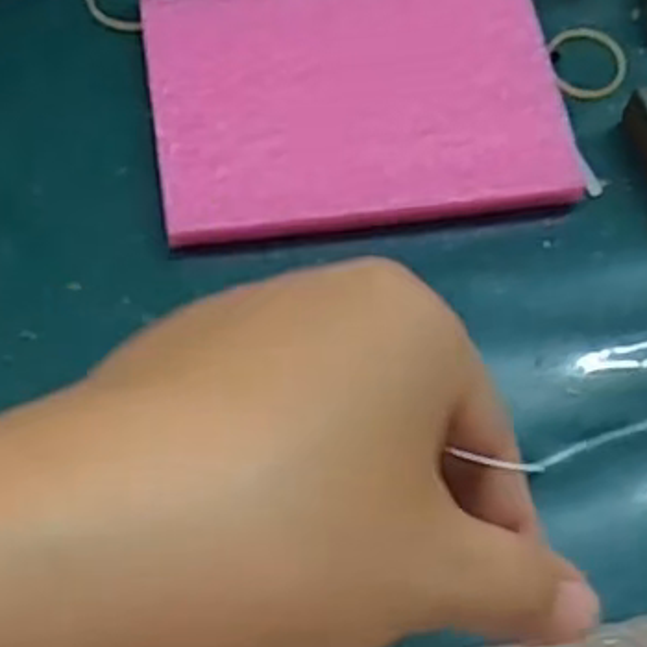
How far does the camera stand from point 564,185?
36.5 cm

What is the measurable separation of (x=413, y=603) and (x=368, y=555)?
15mm

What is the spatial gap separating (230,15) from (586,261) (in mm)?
152

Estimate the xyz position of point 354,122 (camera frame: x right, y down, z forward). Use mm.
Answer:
(10, -66, 374)

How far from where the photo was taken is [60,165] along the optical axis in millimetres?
373

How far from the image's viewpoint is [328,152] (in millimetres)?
368

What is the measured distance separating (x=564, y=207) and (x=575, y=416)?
77 mm

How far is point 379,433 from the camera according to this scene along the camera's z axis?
0.170 metres

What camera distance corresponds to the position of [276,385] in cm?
16.4

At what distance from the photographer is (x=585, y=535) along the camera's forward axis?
0.314m

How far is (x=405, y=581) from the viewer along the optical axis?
0.169 m

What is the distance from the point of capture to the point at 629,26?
1.352 ft

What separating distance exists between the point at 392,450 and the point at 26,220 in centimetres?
22.5

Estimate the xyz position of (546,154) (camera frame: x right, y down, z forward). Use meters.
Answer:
(0.074, -0.055, 0.369)

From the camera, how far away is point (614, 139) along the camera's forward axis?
1.262 ft

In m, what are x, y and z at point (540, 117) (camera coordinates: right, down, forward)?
(0.073, -0.068, 0.376)
